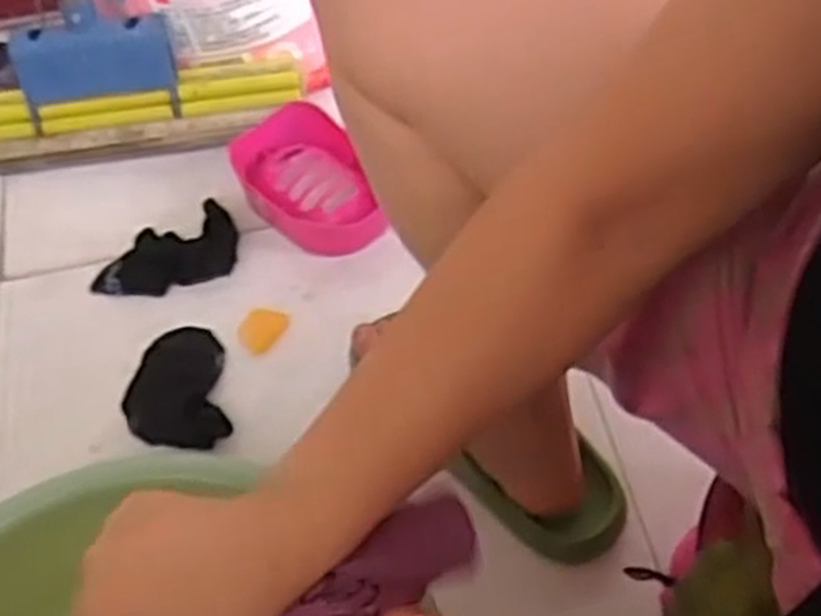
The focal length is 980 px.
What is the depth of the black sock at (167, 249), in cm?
89.1
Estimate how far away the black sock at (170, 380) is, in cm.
81.2
